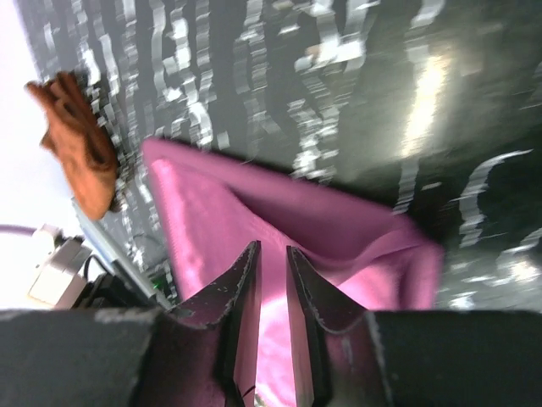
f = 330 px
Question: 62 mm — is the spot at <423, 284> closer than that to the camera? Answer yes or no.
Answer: no

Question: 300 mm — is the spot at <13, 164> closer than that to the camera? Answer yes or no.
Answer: no

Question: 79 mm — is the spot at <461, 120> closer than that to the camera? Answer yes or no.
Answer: no

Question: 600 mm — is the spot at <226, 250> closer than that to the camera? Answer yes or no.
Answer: yes

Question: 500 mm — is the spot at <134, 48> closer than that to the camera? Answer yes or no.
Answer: yes

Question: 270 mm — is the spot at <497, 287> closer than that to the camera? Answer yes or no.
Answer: yes

